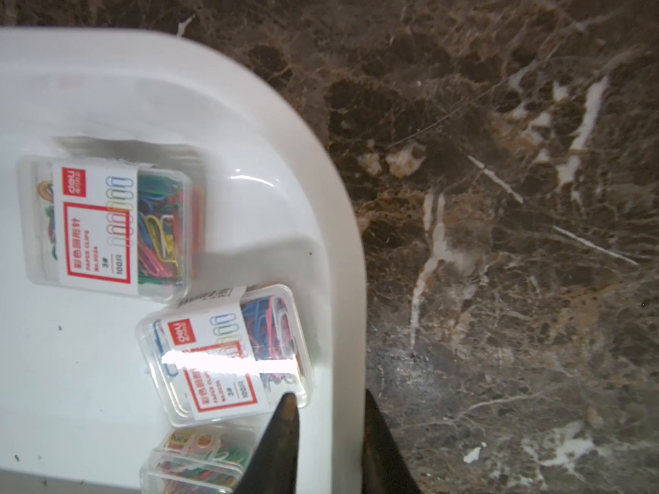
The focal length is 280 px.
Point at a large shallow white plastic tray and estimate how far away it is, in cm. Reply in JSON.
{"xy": [42, 401], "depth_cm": 16.3}
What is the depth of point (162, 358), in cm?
12.3
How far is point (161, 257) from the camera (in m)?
0.117
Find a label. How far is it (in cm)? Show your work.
Pixel: (96, 194)
Edge pixels: (94, 289), (95, 159)
Span in pixels = √((95 − 94)² + (289 − 159)²) = 130 px
Physical span ≈ 5.0 cm
Depth = focal length × physical span ÷ span in pixels = 280 × 5.0 ÷ 130 = 10.8 cm
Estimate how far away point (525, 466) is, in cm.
14.8
